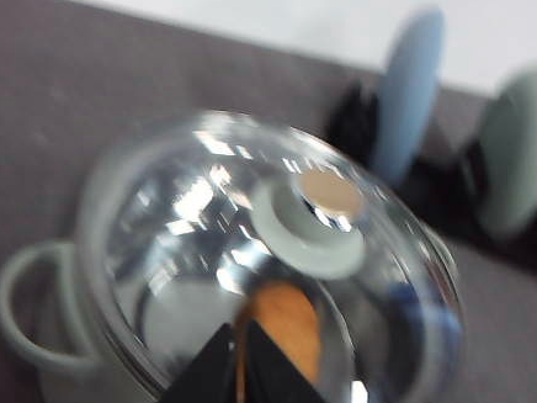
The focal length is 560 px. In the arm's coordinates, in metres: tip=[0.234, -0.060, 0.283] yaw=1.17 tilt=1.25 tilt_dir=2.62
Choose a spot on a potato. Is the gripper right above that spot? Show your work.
Potato: at (283, 324)
Spot straight below the gripper: below the picture
Offset right in the picture ~ 0.084 m
Offset up in the picture ~ 0.139 m
Picture right, in the arm's axes = (cos(yaw), sin(yaw)) = (cos(1.17), sin(1.17)) = (0.390, 0.921)
Picture up, in the arm's axes = (-sin(yaw), cos(yaw)) = (-0.921, 0.390)
Move = offset right * picture right + offset up * picture up = 0.084 * (0.390, 0.921) + 0.139 * (-0.921, 0.390) = (-0.095, 0.132) m
New position = tip + move = (0.234, -0.060) + (-0.095, 0.132) = (0.139, 0.072) m
Distance to move = sqrt((-0.095)**2 + 0.132**2) = 0.163 m
Lined up (within 0.02 m)? 0.163 >= 0.02, so no
